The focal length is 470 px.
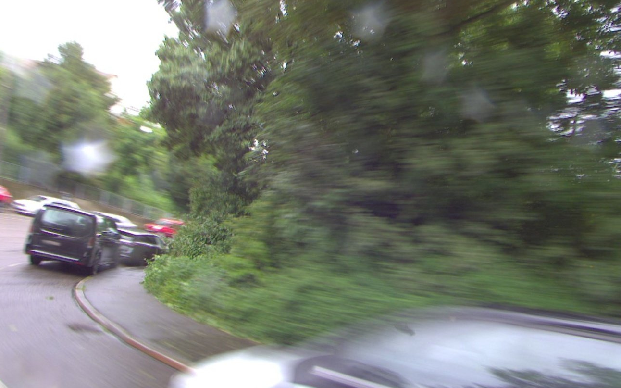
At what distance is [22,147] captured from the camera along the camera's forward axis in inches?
1551

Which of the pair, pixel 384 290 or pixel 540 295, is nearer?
pixel 540 295

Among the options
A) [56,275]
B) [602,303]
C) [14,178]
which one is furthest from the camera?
[14,178]

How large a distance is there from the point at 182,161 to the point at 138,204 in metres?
25.1

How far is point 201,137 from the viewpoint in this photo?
64.4 feet

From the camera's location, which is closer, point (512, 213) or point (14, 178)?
point (512, 213)

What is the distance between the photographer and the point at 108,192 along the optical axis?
42715 millimetres

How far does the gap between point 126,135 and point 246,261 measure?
39.1 metres

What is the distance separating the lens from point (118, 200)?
43602 millimetres

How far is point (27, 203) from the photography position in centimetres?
3141

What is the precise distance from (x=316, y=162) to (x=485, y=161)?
112 inches

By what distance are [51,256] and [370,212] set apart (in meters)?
10.2

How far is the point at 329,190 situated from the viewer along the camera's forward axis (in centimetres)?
783

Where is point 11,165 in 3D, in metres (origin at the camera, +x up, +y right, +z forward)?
(1.98, -22.38, 36.09)

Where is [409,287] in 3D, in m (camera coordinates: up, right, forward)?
(-1.28, 1.40, 6.62)

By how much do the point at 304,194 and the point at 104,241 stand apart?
8965 millimetres

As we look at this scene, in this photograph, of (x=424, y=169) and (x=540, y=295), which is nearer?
(x=540, y=295)

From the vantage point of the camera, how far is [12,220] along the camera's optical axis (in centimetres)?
2641

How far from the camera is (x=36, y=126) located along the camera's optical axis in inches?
1381

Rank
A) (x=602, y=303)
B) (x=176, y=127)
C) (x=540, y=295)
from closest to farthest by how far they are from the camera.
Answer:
(x=540, y=295) → (x=602, y=303) → (x=176, y=127)

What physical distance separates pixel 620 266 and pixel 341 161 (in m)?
4.55

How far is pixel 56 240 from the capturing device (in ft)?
45.3

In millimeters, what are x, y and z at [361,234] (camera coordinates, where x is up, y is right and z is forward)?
(-591, 764, 7081)
